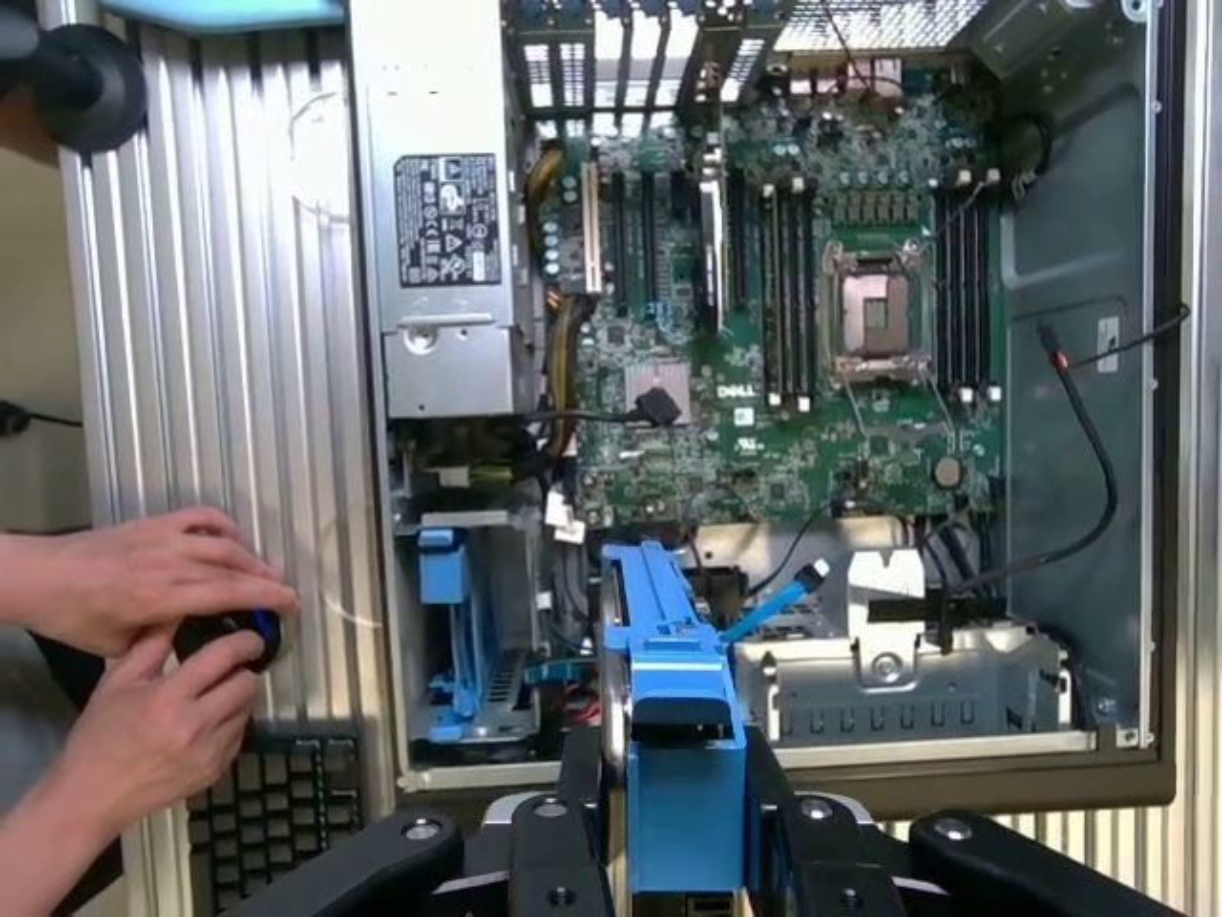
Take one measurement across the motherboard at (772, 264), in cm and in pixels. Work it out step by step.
Physical span ≈ 29.0 cm
Edge pixels: (766, 104), (784, 520)
Span in pixels = √((784 - 766)² + (520 - 104)²) = 416 px
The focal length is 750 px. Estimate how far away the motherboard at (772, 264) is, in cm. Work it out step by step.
Distance = focal length × physical span / span in pixels = 750 × 29.0 / 416 = 52.3 cm
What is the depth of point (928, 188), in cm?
52.3
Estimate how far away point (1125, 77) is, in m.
0.391
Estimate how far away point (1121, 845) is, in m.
0.589
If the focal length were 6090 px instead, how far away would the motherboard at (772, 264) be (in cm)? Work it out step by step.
Distance = focal length × physical span / span in pixels = 6090 × 29.0 / 416 = 424.5 cm
